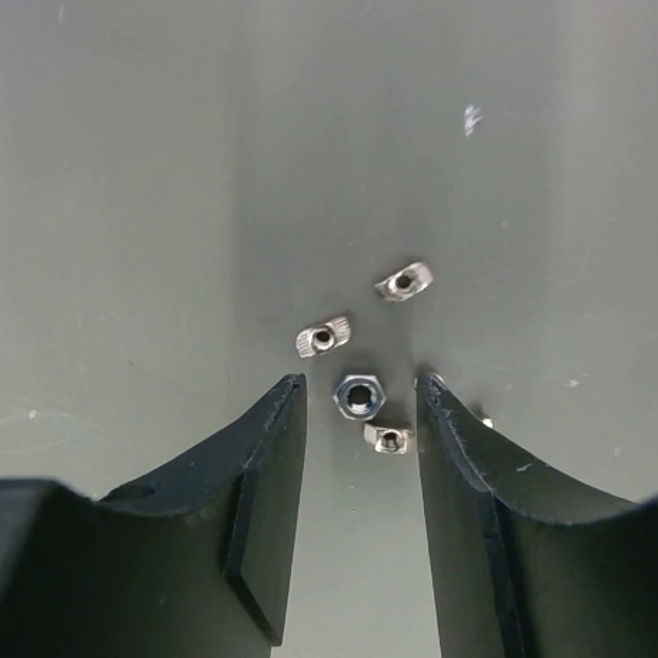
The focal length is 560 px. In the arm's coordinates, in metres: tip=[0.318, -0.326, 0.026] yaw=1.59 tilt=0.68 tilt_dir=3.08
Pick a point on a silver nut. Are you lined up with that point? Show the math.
Silver nut: pixel (358, 397)
Where the gripper would land, going straight down: (357, 377)
Gap right in the picture ≈ 0.001 m
Gap up in the picture ≈ -0.006 m
Picture right, in the arm's axes = (cos(yaw), sin(yaw)) = (cos(1.59), sin(1.59)) = (-0.019, 1.000)
Picture up, in the arm's axes = (-sin(yaw), cos(yaw)) = (-1.000, -0.019)
Move = gap right * picture right + gap up * picture up = 0.001 * (-0.019, 1.000) + (-0.006) * (-1.000, -0.019) = (0.006, 0.001) m
Target = tip + move = (0.318, -0.326) + (0.006, 0.001) = (0.324, -0.325) m
Distance to move = sqrt(0.006^2 + 0.001^2) = 0.006 m
Lined up (within 0.02 m)? 0.006 < 0.02, so yes
